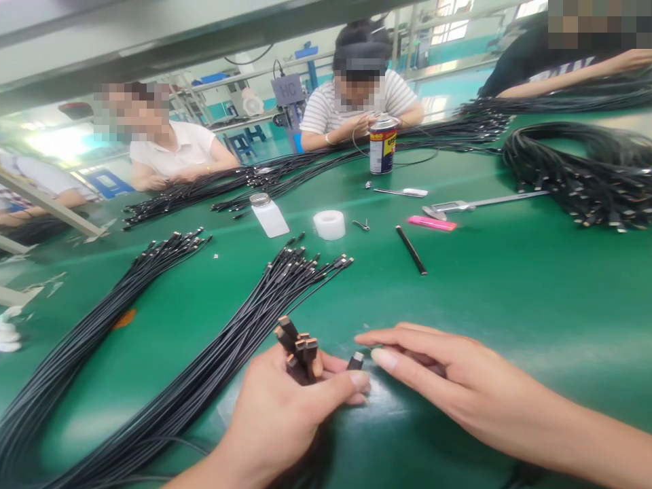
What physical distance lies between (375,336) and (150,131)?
3.764ft

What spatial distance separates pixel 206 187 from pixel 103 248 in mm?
447

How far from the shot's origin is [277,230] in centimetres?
48.9

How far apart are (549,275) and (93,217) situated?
1.42m

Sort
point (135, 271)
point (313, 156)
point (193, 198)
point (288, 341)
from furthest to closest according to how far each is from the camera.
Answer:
point (313, 156), point (193, 198), point (135, 271), point (288, 341)

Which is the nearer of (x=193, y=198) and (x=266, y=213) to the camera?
(x=266, y=213)

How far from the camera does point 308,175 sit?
76.1 centimetres

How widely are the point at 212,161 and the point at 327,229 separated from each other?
0.93 m

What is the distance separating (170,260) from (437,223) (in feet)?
1.96

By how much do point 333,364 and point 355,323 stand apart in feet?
0.36

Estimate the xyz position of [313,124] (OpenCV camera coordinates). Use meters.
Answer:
(-0.064, -0.738, 1.006)

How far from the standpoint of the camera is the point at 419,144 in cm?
84.1

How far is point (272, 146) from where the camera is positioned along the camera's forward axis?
16.492 ft

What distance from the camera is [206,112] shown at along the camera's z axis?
109.68 inches

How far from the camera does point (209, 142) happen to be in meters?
0.95

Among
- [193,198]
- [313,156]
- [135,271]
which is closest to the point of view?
[135,271]

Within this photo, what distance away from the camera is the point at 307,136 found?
0.96 metres

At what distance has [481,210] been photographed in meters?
0.49

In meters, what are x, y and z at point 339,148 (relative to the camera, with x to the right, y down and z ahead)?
(0.052, -0.548, 0.949)

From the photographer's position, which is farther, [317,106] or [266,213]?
[317,106]

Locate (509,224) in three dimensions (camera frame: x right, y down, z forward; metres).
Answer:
(0.333, -0.049, 0.446)

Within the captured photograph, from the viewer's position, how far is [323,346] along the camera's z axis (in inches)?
11.37

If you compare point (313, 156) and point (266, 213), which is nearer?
point (266, 213)
